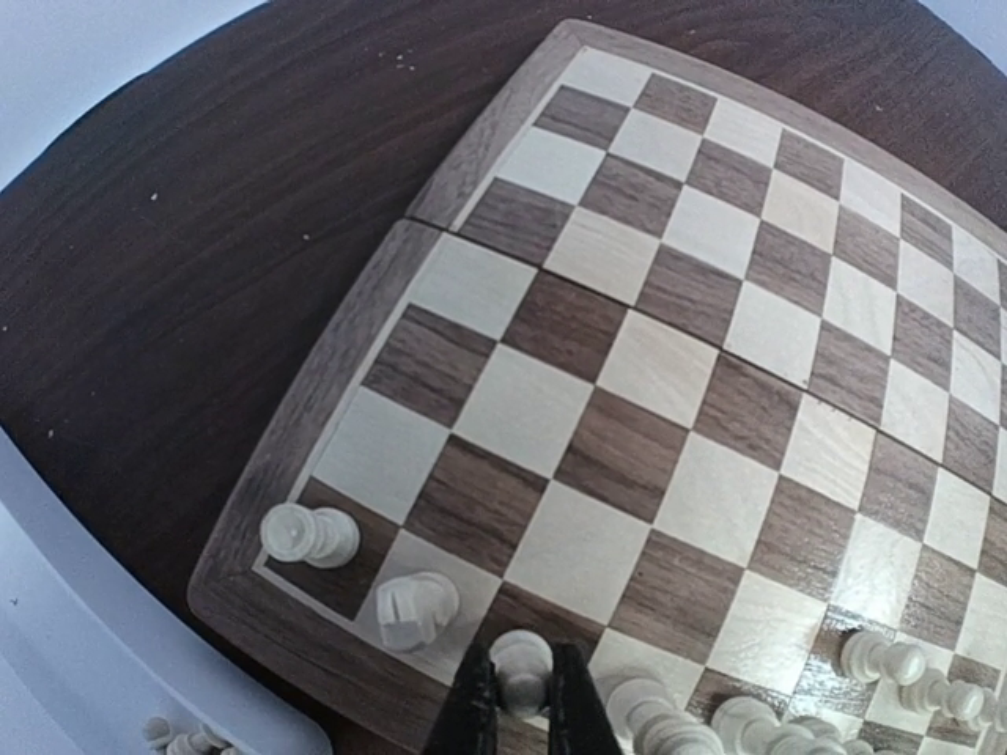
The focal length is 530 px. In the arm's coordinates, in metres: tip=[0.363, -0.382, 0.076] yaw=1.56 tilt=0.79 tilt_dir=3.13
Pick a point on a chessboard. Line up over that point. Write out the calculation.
Chessboard: at (658, 384)
Spot straight below the gripper: (523, 666)
Gap right in the image ≈ 0.039 m
Gap up in the image ≈ 0.073 m
Image right, in the arm's axes = (cos(yaw), sin(yaw)) = (cos(1.56), sin(1.56)) = (0.011, 1.000)
Image up, in the arm's axes = (-sin(yaw), cos(yaw)) = (-1.000, 0.011)
Move = gap right × image right + gap up × image up = 0.039 × (0.011, 1.000) + 0.073 × (-1.000, 0.011) = (-0.073, 0.040) m
New position = tip + move = (0.363, -0.382) + (-0.073, 0.040) = (0.290, -0.342) m
Length of the move = √((-0.073)² + 0.040²) = 0.083 m
Lined up before moving (within 0.02 m)? 0.083 ≥ 0.02, so no
